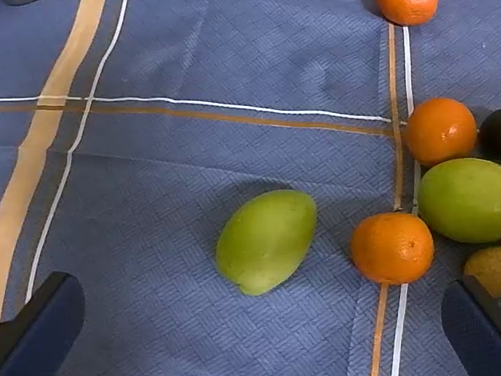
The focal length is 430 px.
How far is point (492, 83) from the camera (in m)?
0.225
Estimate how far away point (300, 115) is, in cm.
23.6
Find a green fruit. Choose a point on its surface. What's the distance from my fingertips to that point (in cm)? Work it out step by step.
Where the fingertips would meet: at (257, 261), depth ~ 13.1 cm
Green fruit: at (265, 239), depth ~ 17.6 cm
Forward = object depth - fingertip depth = 17.6 - 13.1 = 4.5 cm
Right of the fingertips ~ 0.3 cm
Down from the fingertips ~ 0.3 cm
Distance = sqrt(forward**2 + right**2 + down**2) = sqrt(4.5**2 + 0.3**2 + 0.3**2) = 4.5 cm
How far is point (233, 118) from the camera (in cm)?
24.1
